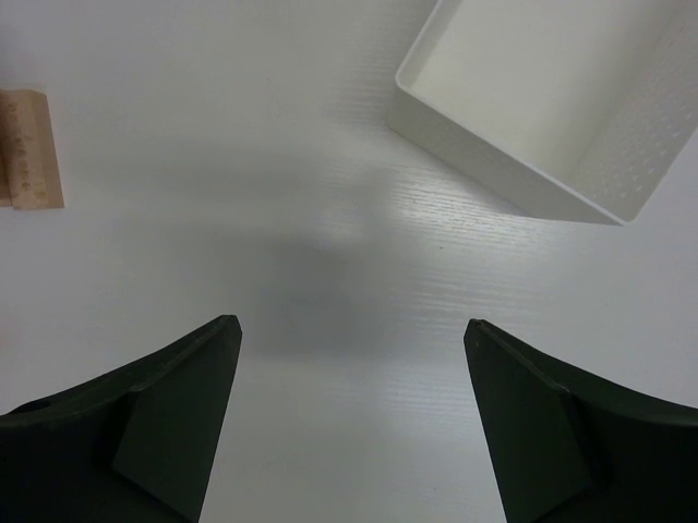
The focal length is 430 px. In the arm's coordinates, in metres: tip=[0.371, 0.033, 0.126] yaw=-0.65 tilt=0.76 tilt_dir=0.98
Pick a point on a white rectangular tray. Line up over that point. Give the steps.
White rectangular tray: at (496, 153)
Spot straight below the gripper: (363, 278)
Error right in the image ≈ 0.062 m
Error up in the image ≈ 0.067 m
Image right, in the arm's axes = (cos(yaw), sin(yaw)) = (cos(-0.65), sin(-0.65)) = (0.796, -0.605)
Image up, in the arm's axes = (-sin(yaw), cos(yaw)) = (0.605, 0.796)
Move = error right × image right + error up × image up = 0.062 × (0.796, -0.605) + 0.067 × (0.605, 0.796) = (0.090, 0.016) m
New position = tip + move = (0.371, 0.033) + (0.090, 0.016) = (0.461, 0.049) m
Distance to move = √(0.090² + 0.016²) = 0.091 m
Lined up already (within 0.02 m)? 0.091 ≥ 0.02, so no
